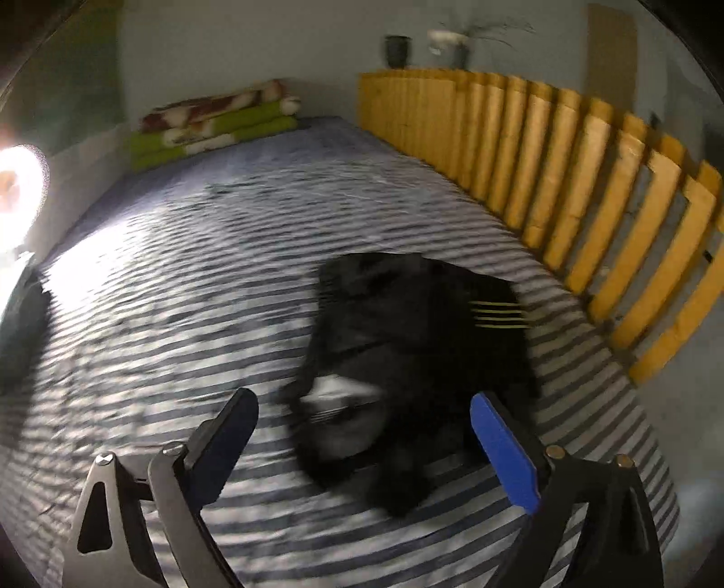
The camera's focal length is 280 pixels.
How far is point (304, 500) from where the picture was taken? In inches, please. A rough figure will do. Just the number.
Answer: 7
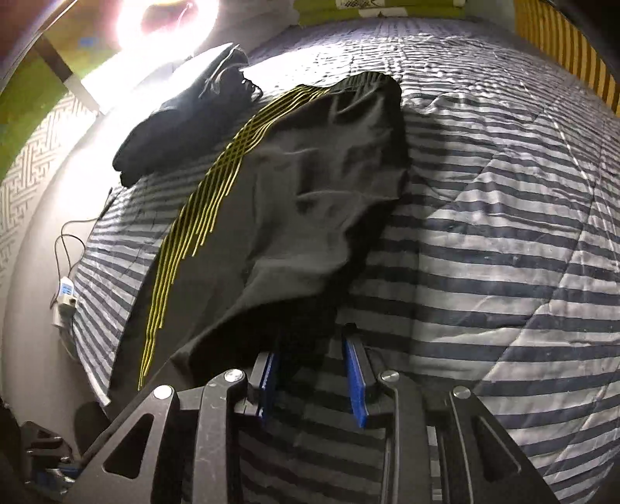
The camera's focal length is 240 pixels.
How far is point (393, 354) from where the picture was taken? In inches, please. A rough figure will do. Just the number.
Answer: 5
